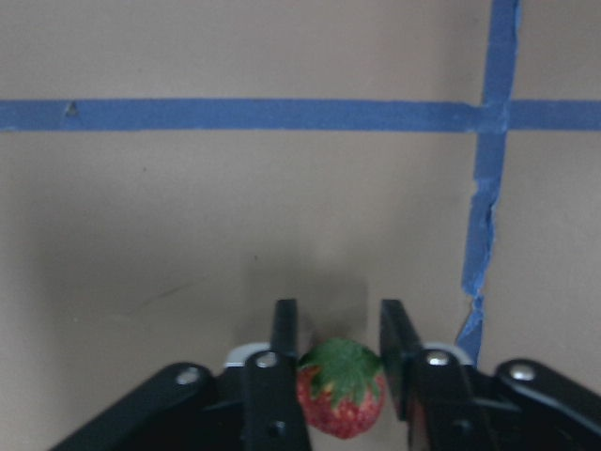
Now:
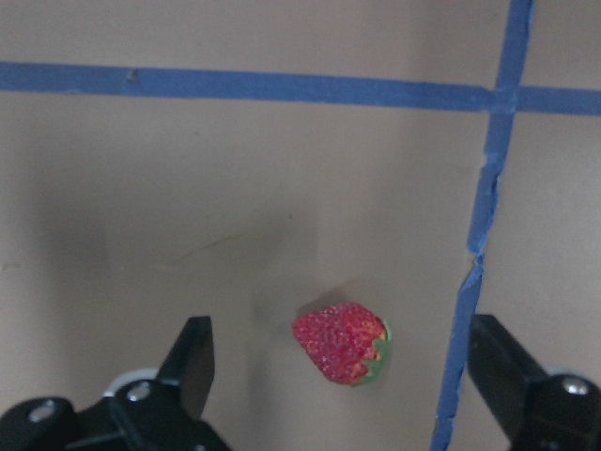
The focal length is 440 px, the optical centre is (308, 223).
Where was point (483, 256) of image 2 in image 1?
[481, 298]
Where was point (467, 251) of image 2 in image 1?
[462, 293]
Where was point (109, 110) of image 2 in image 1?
[48, 147]
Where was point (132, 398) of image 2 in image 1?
on the gripper
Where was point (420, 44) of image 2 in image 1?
[389, 59]
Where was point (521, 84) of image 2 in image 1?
[512, 97]
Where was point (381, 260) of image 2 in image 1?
[362, 305]
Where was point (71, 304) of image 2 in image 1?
[19, 359]
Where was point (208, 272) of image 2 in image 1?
[165, 321]
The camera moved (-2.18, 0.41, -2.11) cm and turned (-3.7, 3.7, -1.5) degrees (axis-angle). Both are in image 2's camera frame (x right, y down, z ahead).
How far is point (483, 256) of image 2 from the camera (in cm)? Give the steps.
Same point in image 1: (481, 298)
Lens distortion: small
Corrected for the turn = (481, 298) rotated by (3.7, -3.7, 1.5) degrees = (446, 272)
Parallax in x = 446 - 483 = -37 px
Pixels from centre = 446 - 308 = 138 px
Depth = (focal length · move right - pixels from centre · move ahead) / parallax = (440 · (-2.18) - 138 · (-2.11)) / (-37) = (-959.2 - (-291.18)) / (-37) = -668.02 / (-37) = 18.1 cm
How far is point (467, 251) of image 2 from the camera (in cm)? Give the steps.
Same point in image 1: (462, 293)
Lens distortion: small
Corrected for the turn = (462, 293) rotated by (3.7, -3.7, 1.5) degrees = (428, 267)
Parallax in x = 428 - 467 = -39 px
Pixels from centre = 428 - 308 = 120 px
Depth = (focal length · move right - pixels from centre · move ahead) / parallax = (440 · (-2.18) - 120 · (-2.11)) / (-39) = (-959.2 - (-253.2)) / (-39) = -706 / (-39) = 18.1 cm
